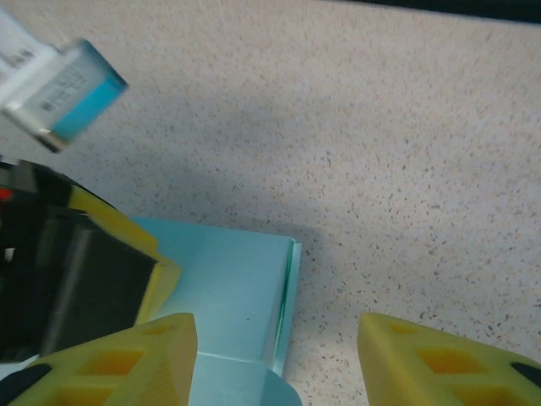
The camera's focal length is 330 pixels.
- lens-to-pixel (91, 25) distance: 46.5 cm.
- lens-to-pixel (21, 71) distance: 11.9 cm.
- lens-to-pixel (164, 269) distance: 15.7 cm.
